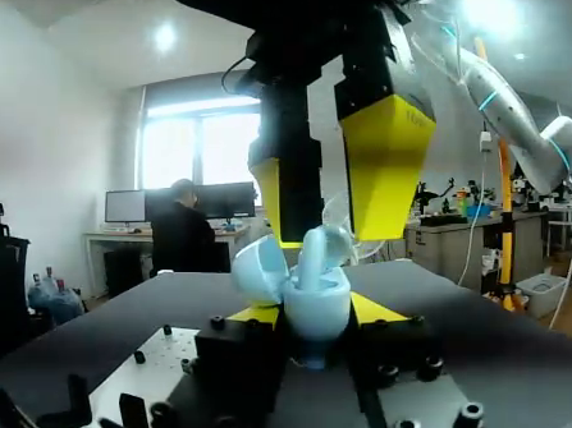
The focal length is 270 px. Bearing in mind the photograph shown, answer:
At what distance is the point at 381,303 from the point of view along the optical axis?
1.320 feet

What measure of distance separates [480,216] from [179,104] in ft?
10.508

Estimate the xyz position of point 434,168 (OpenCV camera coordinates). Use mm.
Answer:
(1566, -474, 2515)

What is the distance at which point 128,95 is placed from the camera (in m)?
2.760

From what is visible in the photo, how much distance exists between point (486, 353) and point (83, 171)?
3.156 m

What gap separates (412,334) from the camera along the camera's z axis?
0.229 ft

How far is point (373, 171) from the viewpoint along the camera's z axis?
7.6 centimetres

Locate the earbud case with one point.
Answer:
(314, 297)

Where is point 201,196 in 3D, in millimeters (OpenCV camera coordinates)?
(-785, -156, 2413)

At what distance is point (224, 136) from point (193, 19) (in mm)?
1354

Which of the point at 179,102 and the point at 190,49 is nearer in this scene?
the point at 190,49

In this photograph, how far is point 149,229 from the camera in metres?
2.396

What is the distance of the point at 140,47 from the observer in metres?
1.988

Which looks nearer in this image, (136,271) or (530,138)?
(530,138)

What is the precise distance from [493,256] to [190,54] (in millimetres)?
3167

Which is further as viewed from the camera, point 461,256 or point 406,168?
point 461,256

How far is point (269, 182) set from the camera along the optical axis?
0.395 feet

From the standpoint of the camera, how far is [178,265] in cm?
160.6
